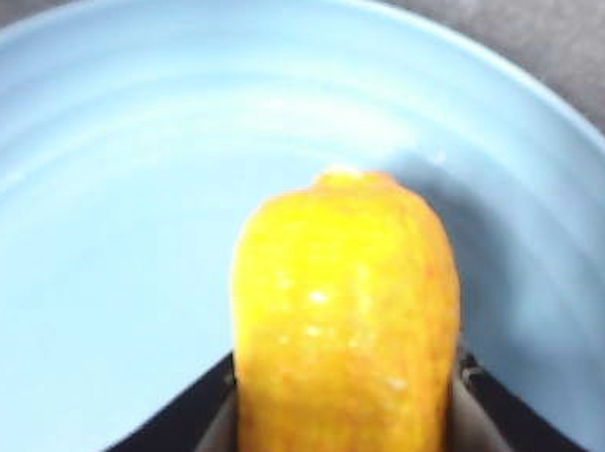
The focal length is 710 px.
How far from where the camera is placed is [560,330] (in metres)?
0.135

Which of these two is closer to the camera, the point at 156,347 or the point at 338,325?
the point at 338,325

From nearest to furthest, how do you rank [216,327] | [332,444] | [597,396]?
[332,444] < [597,396] < [216,327]

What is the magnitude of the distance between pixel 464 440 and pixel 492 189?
0.055 m

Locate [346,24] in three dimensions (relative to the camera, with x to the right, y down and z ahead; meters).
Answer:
(0.009, -0.041, 0.145)

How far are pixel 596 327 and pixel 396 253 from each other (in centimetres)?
5.1

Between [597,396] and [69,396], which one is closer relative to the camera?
[597,396]

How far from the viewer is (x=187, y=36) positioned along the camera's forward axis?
0.155 metres

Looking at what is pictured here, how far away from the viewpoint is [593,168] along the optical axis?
12.8cm

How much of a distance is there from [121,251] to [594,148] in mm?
100

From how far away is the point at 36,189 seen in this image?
0.164 metres

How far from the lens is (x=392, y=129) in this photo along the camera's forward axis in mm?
149

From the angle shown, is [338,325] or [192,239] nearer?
[338,325]

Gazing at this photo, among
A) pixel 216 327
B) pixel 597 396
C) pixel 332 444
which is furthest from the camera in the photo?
pixel 216 327

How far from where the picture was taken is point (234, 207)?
0.156 m

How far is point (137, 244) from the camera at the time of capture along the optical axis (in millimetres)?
159

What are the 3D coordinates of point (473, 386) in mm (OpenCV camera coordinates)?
(27, 26, 112)

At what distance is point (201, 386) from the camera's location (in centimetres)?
11.2

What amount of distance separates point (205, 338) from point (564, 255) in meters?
0.075

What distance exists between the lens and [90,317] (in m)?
0.157

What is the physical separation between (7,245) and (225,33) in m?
0.068

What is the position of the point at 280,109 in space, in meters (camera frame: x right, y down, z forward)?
(-0.005, -0.026, 0.155)
